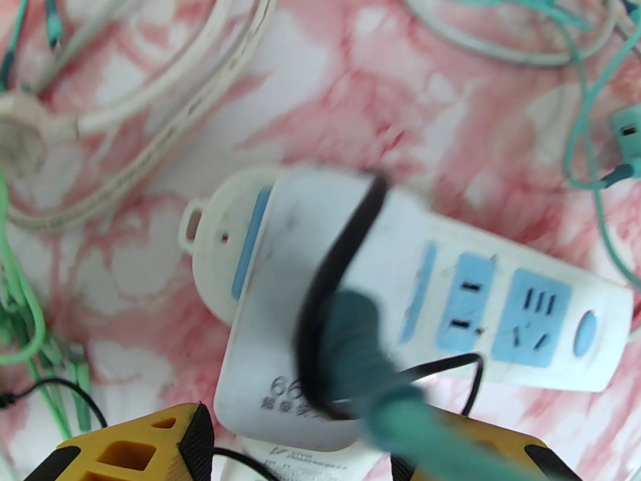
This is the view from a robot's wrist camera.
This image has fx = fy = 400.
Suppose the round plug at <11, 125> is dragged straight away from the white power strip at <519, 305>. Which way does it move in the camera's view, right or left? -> Left
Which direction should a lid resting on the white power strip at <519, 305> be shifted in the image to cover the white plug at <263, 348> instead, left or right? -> Left
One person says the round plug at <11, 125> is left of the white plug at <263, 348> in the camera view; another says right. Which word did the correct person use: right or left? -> Left
